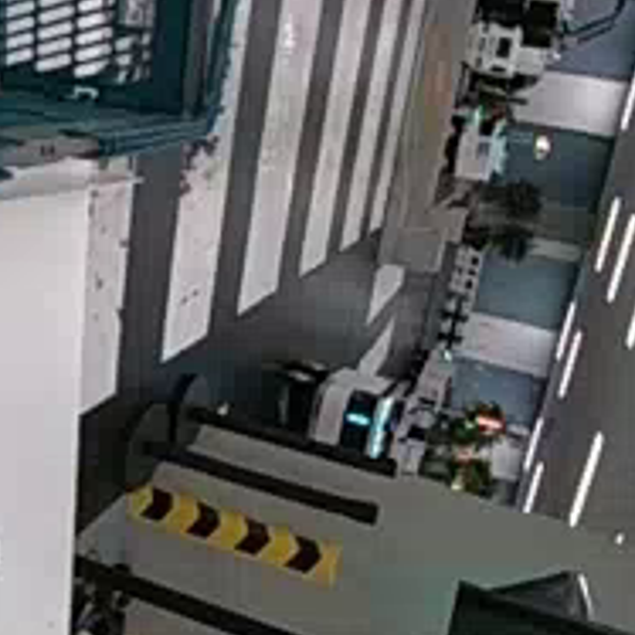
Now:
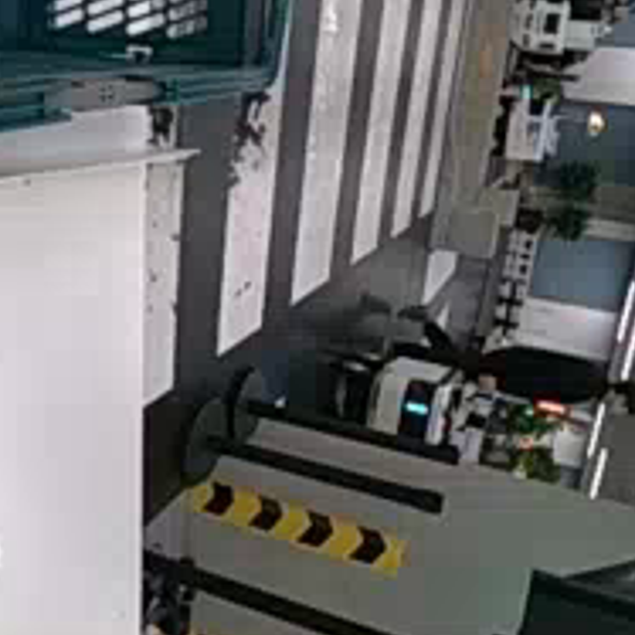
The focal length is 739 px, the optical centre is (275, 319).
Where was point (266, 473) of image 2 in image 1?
[206, 481]
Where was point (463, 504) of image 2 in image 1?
[397, 515]
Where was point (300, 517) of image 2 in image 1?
[238, 525]
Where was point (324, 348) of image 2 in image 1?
[269, 357]
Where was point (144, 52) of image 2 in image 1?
[89, 93]
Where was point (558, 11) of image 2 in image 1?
[511, 36]
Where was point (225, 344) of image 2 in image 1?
[170, 351]
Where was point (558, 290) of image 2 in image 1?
[502, 307]
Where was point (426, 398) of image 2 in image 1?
[367, 410]
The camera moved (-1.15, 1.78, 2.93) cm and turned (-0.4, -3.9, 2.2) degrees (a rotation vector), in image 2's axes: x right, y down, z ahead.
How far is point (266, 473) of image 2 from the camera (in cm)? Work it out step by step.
Same point in image 1: (206, 481)
Lens distortion: small
Without the rotation = (206, 481) rotated by (0.4, 3.9, -2.2) degrees = (263, 477)
Disparity in y = 477 - 473 = 4 px, too small to triangulate
Estimated depth: about 278.6 cm
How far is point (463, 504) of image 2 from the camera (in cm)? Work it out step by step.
Same point in image 1: (397, 515)
Lens distortion: small
Without the rotation = (397, 515) rotated by (0.4, 3.9, -2.2) degrees = (457, 506)
Disparity in x = 457 - 463 = -6 px, too small to triangulate
Estimated depth: about 280.6 cm
